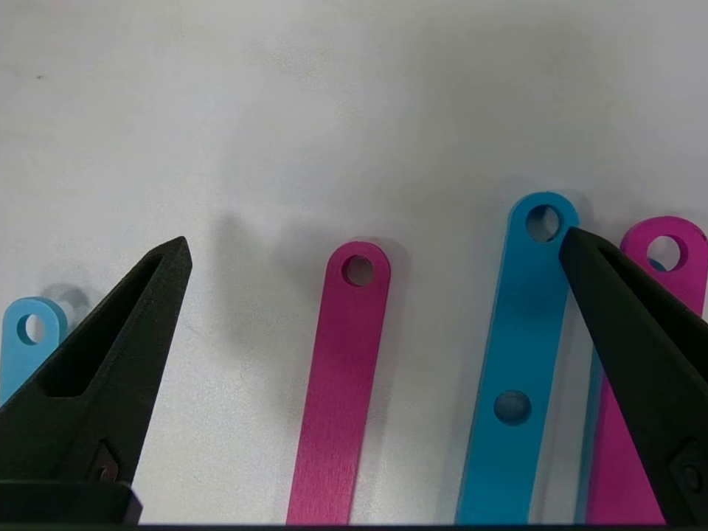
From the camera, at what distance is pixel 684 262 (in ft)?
0.398

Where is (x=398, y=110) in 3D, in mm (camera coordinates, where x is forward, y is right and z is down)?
(143, 13, -46)

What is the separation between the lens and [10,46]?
6.22 inches

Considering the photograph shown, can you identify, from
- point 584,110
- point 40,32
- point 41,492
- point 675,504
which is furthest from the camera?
point 40,32

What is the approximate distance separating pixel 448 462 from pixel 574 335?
51mm

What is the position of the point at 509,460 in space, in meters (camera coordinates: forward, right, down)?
(0.131, 0.042, 0.053)

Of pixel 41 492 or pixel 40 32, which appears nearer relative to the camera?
pixel 41 492

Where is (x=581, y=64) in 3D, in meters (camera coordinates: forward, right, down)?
(0.137, 0.064, -0.056)

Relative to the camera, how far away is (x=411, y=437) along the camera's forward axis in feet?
0.462

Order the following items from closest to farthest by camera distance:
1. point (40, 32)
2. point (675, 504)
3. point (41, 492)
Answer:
point (41, 492)
point (675, 504)
point (40, 32)

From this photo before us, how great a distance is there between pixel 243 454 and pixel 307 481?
2.3 centimetres

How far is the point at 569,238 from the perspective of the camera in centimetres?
12.2

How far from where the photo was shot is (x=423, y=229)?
141mm

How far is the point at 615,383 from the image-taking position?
3.99 inches

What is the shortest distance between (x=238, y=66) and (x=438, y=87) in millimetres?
62

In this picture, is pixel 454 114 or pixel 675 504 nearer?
pixel 675 504

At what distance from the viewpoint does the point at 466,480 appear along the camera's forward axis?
5.20 inches

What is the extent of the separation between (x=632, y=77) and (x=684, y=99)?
0.015 meters

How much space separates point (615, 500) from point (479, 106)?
0.366 feet

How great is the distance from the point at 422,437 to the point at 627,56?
122 mm

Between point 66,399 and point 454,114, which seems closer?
point 66,399

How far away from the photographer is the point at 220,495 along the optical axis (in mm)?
147

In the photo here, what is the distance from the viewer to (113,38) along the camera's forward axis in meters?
0.153
